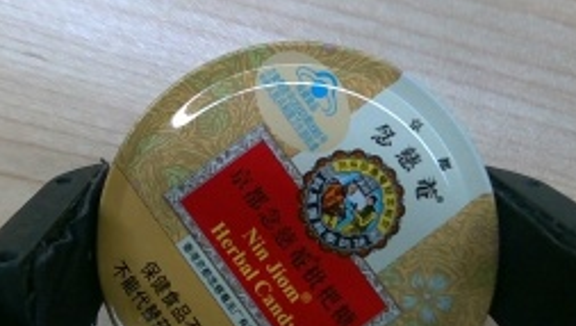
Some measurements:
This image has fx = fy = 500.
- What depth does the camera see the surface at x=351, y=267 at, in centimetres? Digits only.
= 7.3
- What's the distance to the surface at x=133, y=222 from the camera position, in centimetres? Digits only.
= 7.2
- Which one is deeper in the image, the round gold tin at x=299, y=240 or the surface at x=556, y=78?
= surface at x=556, y=78
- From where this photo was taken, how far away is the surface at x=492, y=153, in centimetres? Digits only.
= 11.6
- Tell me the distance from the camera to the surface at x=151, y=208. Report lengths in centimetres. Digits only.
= 7.2
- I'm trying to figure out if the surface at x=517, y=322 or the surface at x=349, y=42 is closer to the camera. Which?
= surface at x=517, y=322
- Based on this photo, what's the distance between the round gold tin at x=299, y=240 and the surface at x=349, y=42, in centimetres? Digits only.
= 5.8
